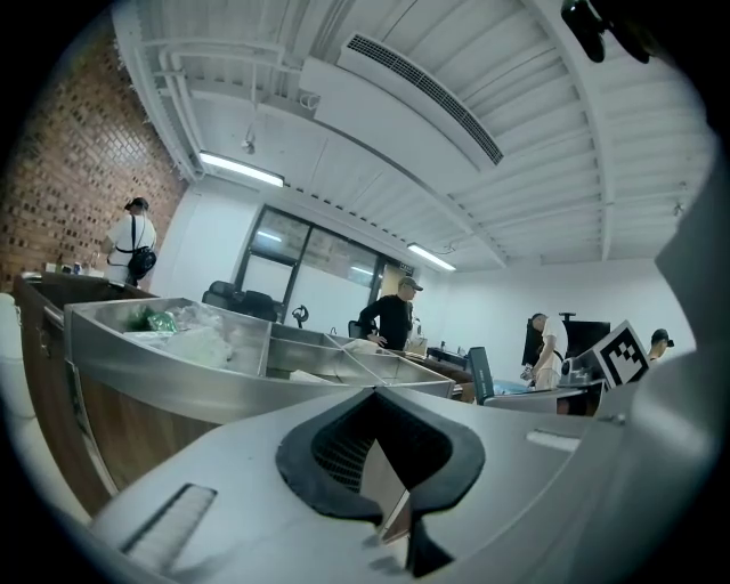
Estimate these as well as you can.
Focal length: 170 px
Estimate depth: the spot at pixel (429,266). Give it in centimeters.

396.0 cm

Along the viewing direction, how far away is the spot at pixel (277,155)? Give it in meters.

1.785 m

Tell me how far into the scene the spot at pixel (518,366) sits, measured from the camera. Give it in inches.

87.1 in

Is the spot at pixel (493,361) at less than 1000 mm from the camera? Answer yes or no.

no

